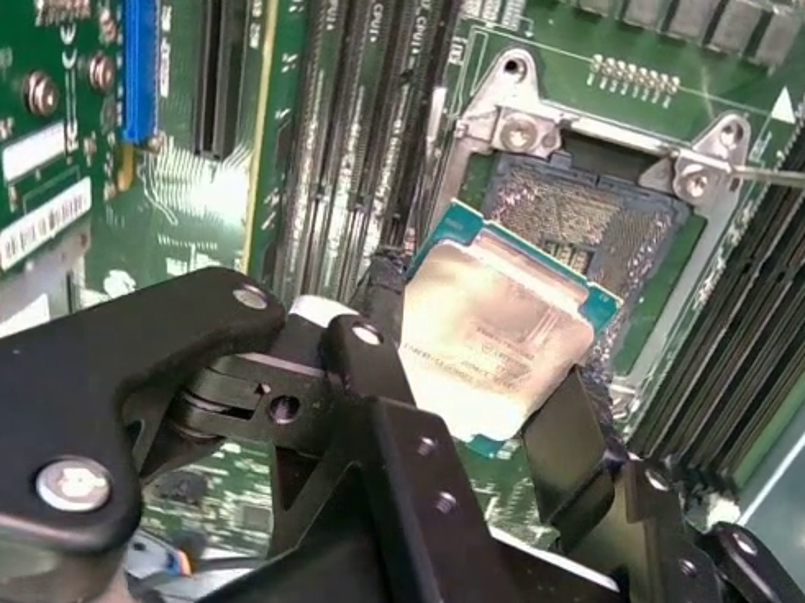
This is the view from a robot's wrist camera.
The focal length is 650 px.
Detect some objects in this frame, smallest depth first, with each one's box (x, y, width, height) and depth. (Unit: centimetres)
- black memory slot: [193, 0, 55, 161], 15.2 cm
- metal CPU socket: [484, 156, 206, 211], 17.2 cm

